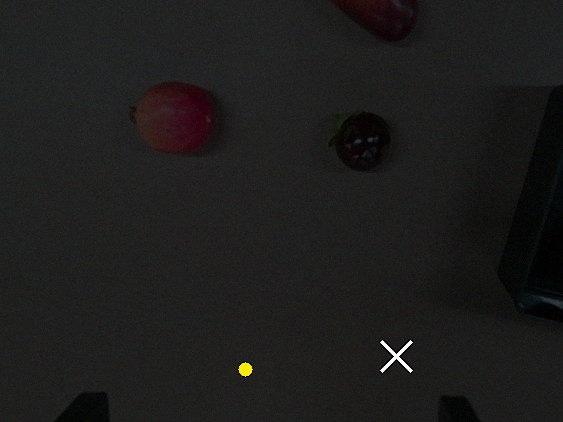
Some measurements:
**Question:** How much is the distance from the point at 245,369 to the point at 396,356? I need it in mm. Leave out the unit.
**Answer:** 179

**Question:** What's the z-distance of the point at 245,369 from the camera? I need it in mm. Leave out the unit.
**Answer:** 666

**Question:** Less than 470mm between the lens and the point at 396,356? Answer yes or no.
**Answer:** No.

